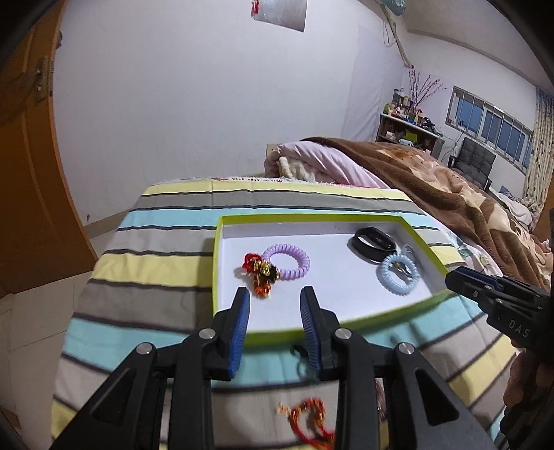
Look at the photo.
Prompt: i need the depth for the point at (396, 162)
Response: 671 mm.

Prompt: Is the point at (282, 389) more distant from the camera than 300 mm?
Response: No.

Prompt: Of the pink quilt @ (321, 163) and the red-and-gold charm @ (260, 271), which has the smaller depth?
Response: The red-and-gold charm.

